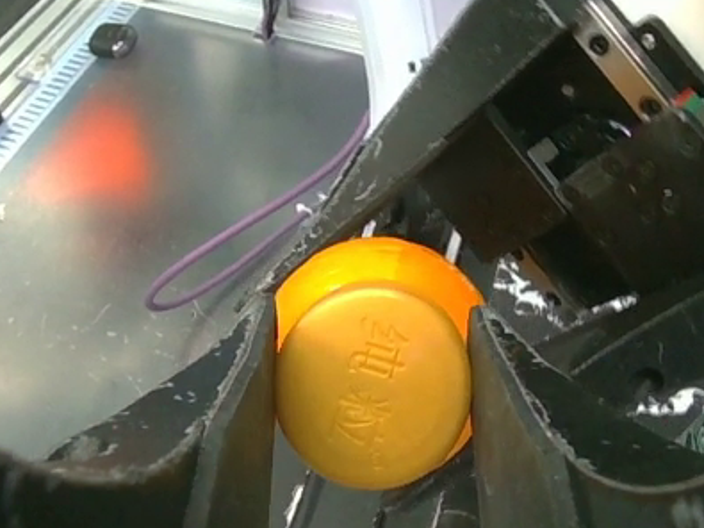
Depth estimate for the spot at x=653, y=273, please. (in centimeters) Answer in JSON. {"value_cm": 18.2}
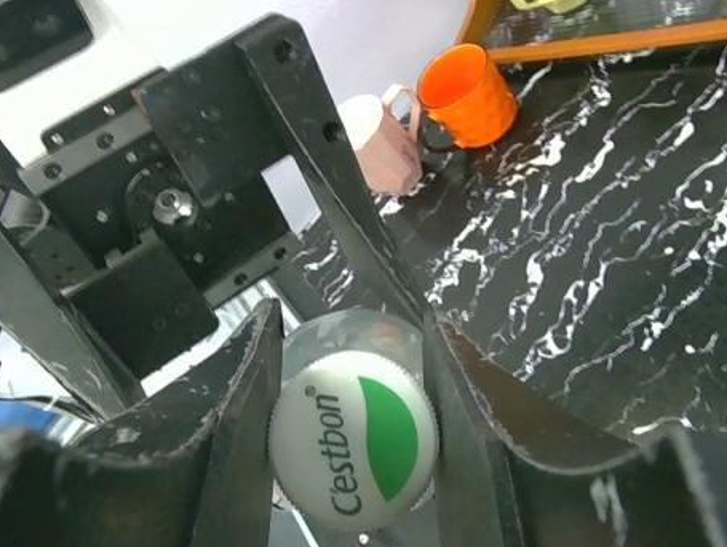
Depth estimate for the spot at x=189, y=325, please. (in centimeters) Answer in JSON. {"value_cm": 25.3}
